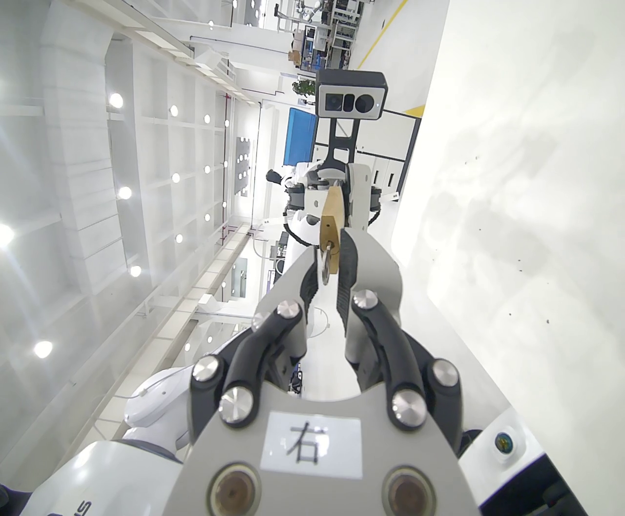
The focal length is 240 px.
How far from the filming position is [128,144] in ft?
11.536

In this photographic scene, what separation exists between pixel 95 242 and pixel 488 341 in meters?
4.468

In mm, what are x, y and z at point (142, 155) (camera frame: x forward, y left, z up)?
(3814, 2947, 1532)

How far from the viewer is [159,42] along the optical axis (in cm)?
343.5

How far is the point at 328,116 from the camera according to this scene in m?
0.232

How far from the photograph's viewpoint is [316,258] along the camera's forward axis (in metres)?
0.112

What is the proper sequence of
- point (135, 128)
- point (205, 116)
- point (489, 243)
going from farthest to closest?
point (205, 116) → point (135, 128) → point (489, 243)

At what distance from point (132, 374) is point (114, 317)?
3.425 ft

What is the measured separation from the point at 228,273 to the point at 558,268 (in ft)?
21.772

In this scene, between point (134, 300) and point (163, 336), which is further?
point (163, 336)

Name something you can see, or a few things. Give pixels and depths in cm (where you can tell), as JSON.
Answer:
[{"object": "padlock", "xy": [331, 215], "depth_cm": 14.5}, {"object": "silver key", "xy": [323, 259]}]

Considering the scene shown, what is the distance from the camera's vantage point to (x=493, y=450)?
543 millimetres

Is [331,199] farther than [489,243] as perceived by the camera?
No

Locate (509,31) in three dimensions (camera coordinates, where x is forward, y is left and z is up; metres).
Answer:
(0.289, -0.265, 0.293)

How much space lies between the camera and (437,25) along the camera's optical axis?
1790mm

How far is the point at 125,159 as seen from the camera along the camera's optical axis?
3.512 metres

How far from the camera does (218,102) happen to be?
5863 millimetres

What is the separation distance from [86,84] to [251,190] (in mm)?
4060
